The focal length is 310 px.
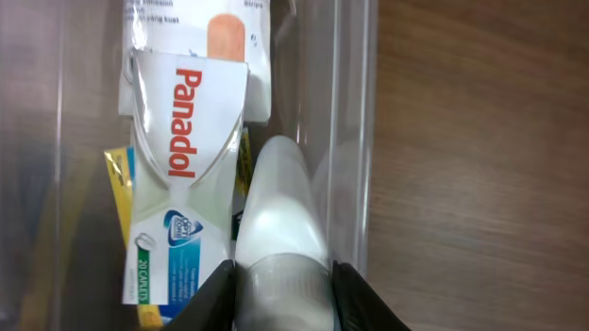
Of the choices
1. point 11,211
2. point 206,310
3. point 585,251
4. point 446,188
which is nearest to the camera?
point 206,310

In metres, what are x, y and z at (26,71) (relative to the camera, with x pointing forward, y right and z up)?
(0.187, -0.166, 0.059)

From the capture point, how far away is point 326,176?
0.723 ft

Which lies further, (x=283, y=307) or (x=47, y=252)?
(x=47, y=252)

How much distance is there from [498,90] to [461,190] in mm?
86

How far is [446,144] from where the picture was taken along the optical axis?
23.5 cm

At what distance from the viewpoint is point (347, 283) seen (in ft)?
0.250

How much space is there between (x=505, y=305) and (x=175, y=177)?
0.903 ft

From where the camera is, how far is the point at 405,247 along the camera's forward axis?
0.764ft

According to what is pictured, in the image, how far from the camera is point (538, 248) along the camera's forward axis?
25.2cm

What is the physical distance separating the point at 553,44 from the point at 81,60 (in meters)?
0.352

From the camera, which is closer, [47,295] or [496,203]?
[47,295]

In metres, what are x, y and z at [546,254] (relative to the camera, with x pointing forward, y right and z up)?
(0.254, 0.211, -0.074)

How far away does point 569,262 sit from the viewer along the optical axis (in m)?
0.258

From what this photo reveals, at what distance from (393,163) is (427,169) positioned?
0.028 meters

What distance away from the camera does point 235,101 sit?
0.477ft

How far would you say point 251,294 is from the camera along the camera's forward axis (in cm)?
8.1

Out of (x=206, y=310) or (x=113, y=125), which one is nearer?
(x=206, y=310)

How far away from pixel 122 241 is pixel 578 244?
0.359 metres

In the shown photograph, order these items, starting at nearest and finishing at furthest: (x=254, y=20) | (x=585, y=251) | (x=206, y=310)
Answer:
1. (x=206, y=310)
2. (x=254, y=20)
3. (x=585, y=251)

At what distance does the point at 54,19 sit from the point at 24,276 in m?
0.163

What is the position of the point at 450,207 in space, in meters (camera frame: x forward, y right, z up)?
(0.238, 0.122, -0.033)

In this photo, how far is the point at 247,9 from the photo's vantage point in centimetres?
15.7
